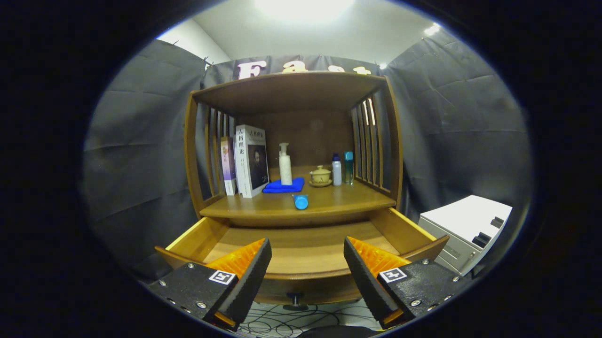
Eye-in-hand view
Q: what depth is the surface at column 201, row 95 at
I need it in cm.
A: 30 centimetres.
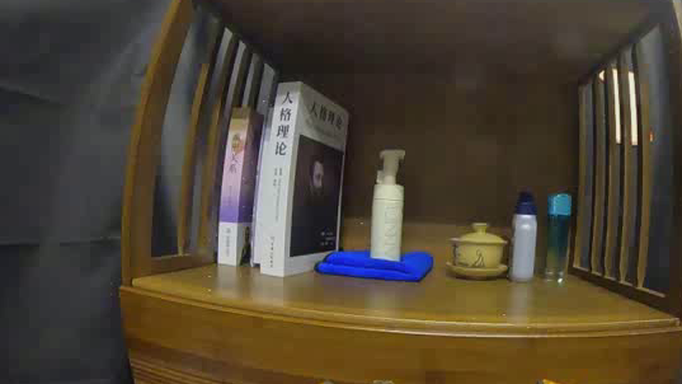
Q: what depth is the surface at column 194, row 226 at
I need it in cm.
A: 51 centimetres.
